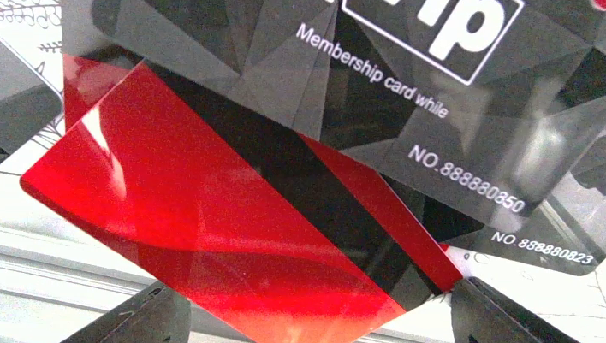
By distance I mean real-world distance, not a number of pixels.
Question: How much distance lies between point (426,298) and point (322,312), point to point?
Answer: I get 1.0 inches.

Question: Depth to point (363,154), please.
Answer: Maybe 2.7 inches.

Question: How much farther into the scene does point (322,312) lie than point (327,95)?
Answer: Just about 1.2 inches.

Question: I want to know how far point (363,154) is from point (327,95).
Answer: Around 0.5 inches.

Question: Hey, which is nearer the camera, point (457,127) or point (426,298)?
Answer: Point (457,127) is closer.

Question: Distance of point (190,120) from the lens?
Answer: It's roughly 2.6 inches from the lens.

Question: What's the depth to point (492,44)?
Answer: Approximately 2.3 inches.

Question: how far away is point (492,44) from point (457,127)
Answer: It's about 0.6 inches.

